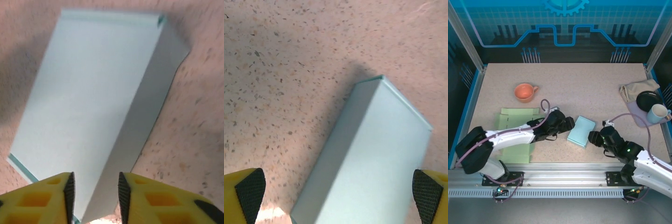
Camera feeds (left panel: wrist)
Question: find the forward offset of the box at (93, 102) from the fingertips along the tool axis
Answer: That'd be 2 inches.

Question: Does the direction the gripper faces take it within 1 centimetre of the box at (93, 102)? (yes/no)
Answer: No.

